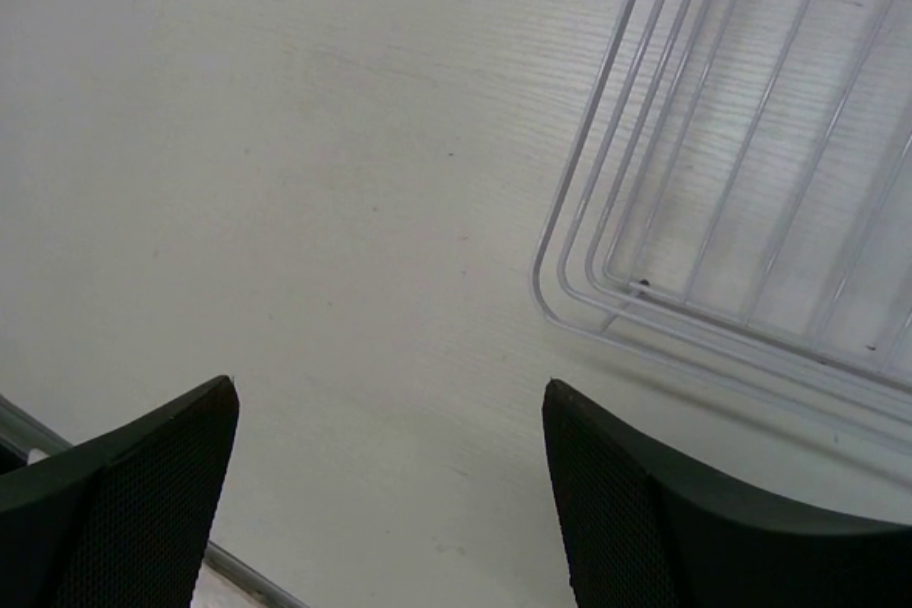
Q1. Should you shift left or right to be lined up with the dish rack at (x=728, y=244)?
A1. right

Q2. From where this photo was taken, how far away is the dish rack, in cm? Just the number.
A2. 31.6

